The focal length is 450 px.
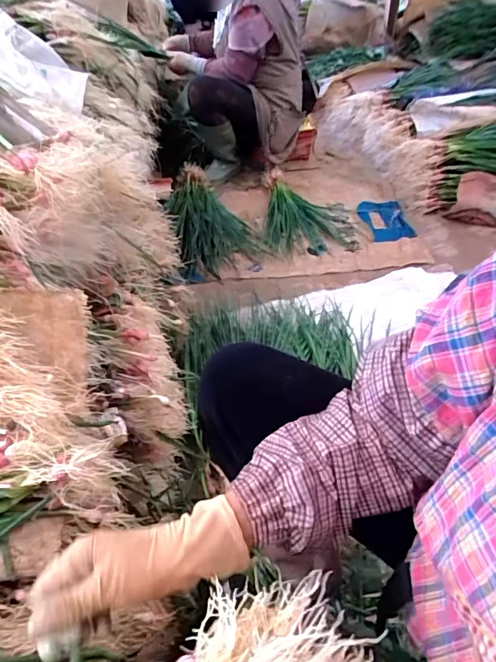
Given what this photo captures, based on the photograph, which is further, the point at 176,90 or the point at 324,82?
the point at 176,90

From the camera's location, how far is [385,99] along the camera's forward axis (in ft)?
6.121

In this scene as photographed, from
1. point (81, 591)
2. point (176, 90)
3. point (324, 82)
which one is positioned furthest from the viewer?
point (176, 90)

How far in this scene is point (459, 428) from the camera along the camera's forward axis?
35.0 cm

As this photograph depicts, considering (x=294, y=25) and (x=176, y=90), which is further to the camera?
(x=176, y=90)

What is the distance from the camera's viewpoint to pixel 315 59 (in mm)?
2539

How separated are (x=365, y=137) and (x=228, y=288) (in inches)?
42.14

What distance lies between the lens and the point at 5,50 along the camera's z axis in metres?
0.793

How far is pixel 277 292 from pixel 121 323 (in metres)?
0.678

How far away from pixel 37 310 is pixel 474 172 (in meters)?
1.521

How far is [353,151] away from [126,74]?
1.215 meters

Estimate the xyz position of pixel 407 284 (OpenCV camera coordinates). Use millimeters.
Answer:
(468, -138, 1310)

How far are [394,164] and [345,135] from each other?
1.266ft

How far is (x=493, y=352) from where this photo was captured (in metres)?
0.292

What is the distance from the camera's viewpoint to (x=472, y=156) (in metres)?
1.548

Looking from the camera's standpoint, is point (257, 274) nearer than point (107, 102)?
No

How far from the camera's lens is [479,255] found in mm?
1441

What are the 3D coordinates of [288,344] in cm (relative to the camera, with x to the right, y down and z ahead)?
(9.9, 3.4, 109.3)

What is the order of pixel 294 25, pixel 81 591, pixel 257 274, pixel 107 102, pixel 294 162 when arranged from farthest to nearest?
pixel 294 162 → pixel 294 25 → pixel 257 274 → pixel 107 102 → pixel 81 591

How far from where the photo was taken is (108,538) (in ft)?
1.162

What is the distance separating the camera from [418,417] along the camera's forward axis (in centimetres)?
36.5

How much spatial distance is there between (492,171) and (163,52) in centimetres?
123.9

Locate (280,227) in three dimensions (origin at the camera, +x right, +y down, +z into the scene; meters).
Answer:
(0.112, -0.353, 1.529)
